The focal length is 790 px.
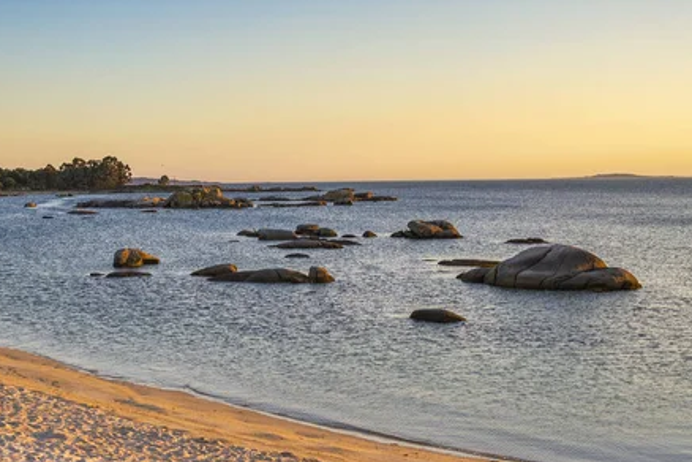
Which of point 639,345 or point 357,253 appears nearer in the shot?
point 639,345

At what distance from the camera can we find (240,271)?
47465 millimetres

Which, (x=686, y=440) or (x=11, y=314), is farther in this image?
(x=11, y=314)

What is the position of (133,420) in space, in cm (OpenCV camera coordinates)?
(-468, 416, 1708)

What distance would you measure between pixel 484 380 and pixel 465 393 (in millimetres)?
1656

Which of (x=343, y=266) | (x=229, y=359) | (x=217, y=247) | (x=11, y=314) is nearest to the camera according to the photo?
(x=229, y=359)

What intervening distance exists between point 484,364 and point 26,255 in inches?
1822

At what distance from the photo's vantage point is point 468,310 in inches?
1417

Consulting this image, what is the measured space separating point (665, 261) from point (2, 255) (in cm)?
5021

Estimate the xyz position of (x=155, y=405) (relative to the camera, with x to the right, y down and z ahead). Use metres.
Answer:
(-4.71, 4.32, 19.21)

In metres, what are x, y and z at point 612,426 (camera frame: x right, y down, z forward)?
(6.17, 4.54, 18.70)

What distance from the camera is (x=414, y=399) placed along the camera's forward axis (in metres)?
20.7

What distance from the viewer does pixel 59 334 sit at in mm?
29552

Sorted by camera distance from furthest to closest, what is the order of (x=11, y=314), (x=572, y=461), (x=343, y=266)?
(x=343, y=266) → (x=11, y=314) → (x=572, y=461)

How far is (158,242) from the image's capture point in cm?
7505

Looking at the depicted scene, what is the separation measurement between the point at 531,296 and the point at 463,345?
13.8 metres

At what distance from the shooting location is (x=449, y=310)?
34.4m

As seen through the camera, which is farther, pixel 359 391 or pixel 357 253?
pixel 357 253

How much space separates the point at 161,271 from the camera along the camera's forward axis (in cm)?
5079

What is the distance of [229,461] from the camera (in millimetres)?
14383

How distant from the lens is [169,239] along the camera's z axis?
78632 millimetres

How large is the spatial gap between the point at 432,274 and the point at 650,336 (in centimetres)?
2066

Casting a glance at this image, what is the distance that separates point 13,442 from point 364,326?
62.3 feet
